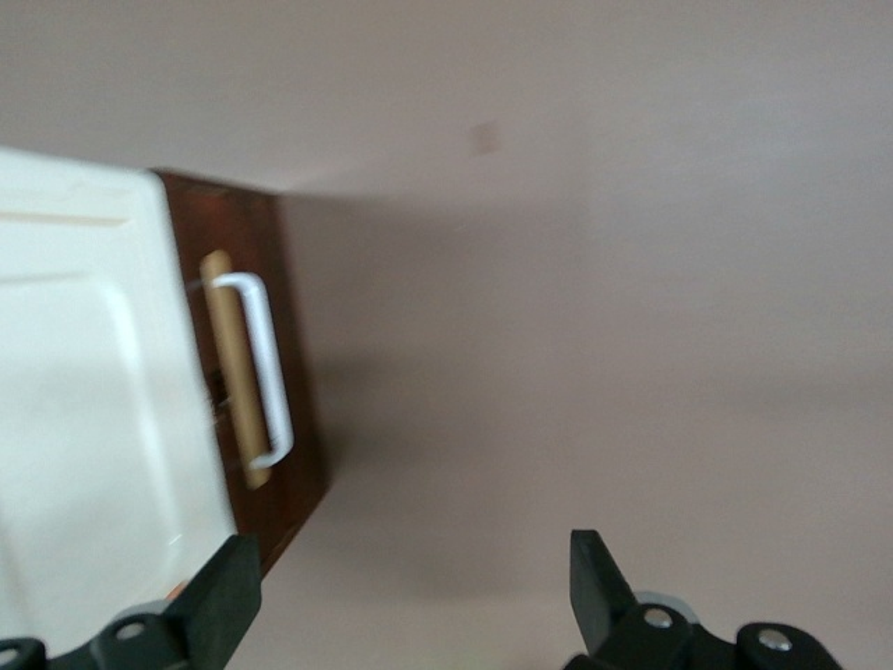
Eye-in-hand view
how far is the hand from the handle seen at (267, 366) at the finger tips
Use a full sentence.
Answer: Distance from the claw tips to the handle seen at (267, 366) is estimated at 367 mm.
